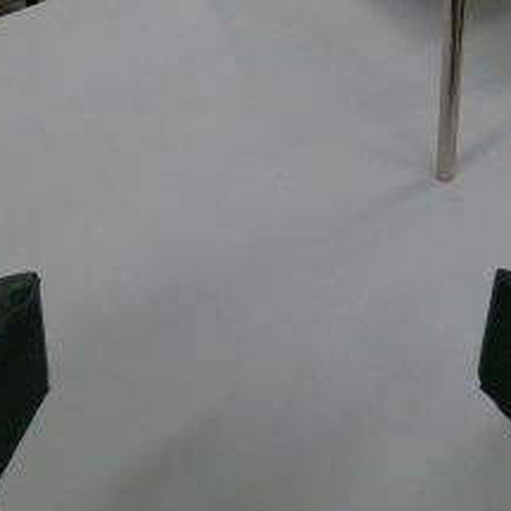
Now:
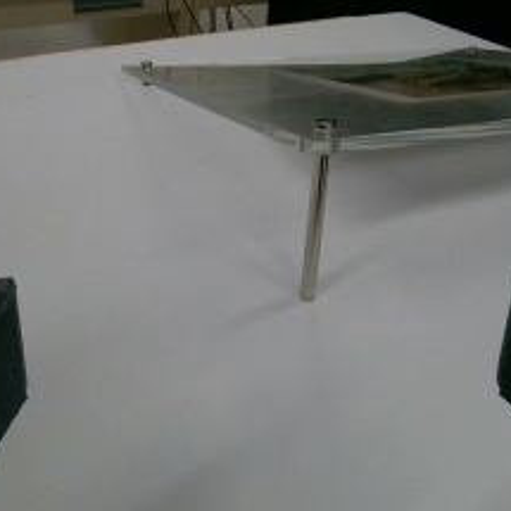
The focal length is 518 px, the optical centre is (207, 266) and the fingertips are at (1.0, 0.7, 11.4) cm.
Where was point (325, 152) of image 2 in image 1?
out of view
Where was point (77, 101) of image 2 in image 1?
[160, 9]
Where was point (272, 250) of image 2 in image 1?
[398, 131]
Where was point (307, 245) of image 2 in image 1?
[442, 116]
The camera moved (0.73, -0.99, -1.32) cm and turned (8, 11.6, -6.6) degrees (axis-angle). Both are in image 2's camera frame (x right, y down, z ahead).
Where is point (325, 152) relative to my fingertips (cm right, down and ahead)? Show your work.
In image 1: out of view, so can't triangulate
Estimated depth ≈ 17.4 cm
Right of the camera = (x − centre x) × depth ÷ focal length = (325 − 207) × 17.4 ÷ 518 = 4.0 cm
Down from the camera = (y − centre y) × depth ÷ focal length = (152 − 266) × 17.4 ÷ 518 = -3.8 cm
From the fingertips = (right, down, depth) − fingertips = (4.0, -3.8, 17.4) − (1.0, 0.7, 11.4) = (3.0, -4.5, 6.0) cm
Would closing now pinch that exact spot? no
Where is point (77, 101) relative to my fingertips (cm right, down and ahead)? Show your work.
In image 1: (160, 9)
Lens distortion: small
Without the rotation = (160, 9) rotated by (-8, -11.6, 6.6) degrees = (82, 78)
Parallax in y = 78 − 101 = -23 px
Pixels from centre = 78 − 266 = -188 px
Depth = (focal length × move down − pixels from centre × move ahead) ÷ parallax = (518 × (-0.99) − (-188) × (-1.32)) ÷ (-23) = (-512.82 − 248.16) ÷ (-23) = -760.98 ÷ (-23) = 33.1 cm
Right of the camera ≈ -8.3 cm
Down from the camera ≈ -10.7 cm
From the fingertips = (right, down, depth) − fingertips = (-8.3, -10.7, 33.1) − (1.0, 0.7, 11.4) = (-9.3, -11.4, 21.7) cm
Would closing now pinch that exact spot? no
